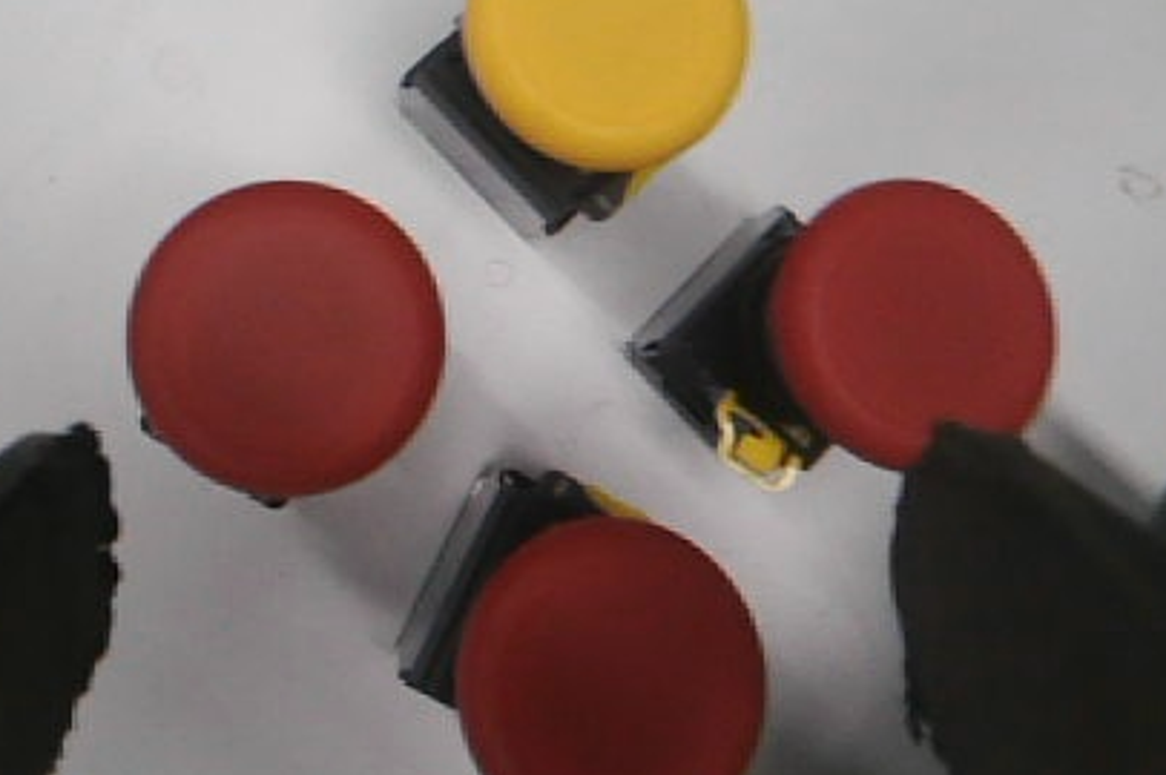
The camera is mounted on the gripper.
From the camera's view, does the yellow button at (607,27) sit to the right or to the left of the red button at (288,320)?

right

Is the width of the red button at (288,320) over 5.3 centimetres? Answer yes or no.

no

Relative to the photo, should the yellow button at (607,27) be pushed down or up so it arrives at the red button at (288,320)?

down

